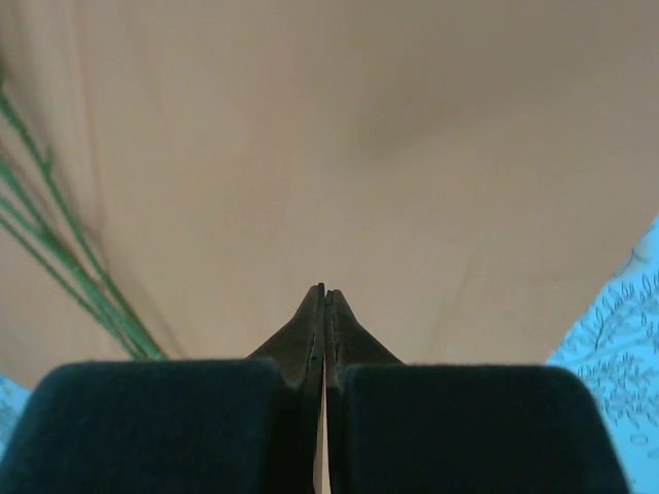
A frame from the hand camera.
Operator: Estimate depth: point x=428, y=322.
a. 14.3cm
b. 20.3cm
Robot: b. 20.3cm
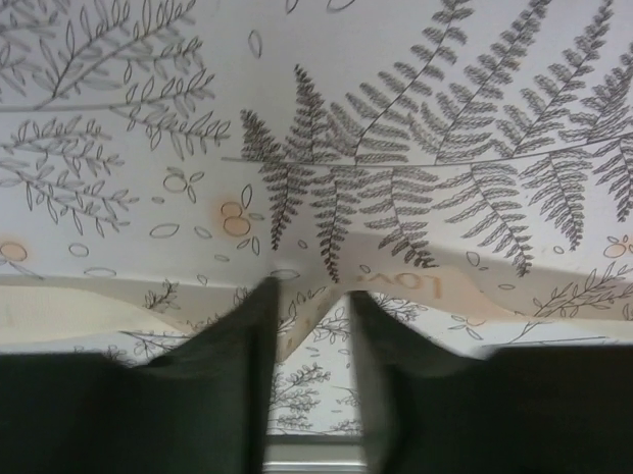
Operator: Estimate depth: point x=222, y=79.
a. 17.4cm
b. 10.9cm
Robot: b. 10.9cm
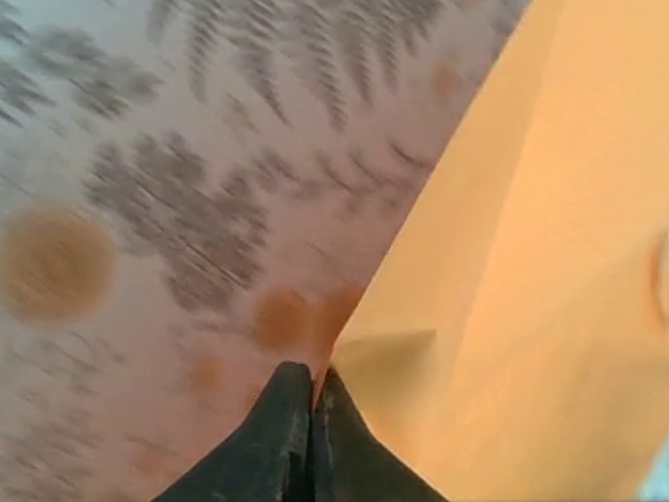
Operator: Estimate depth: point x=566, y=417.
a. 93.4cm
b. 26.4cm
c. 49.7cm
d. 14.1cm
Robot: c. 49.7cm
